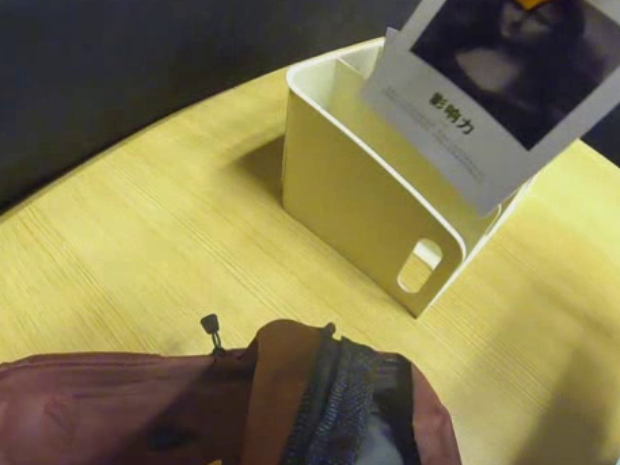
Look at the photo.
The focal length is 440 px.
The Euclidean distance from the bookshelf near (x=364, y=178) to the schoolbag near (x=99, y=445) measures 33 cm.
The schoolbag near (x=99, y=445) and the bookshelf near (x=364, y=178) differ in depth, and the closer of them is the schoolbag.
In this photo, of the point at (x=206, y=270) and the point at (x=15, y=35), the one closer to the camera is the point at (x=15, y=35).
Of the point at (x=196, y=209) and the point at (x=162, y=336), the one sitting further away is the point at (x=196, y=209).
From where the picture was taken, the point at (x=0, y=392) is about 23 cm away.
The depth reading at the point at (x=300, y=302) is 44 cm.
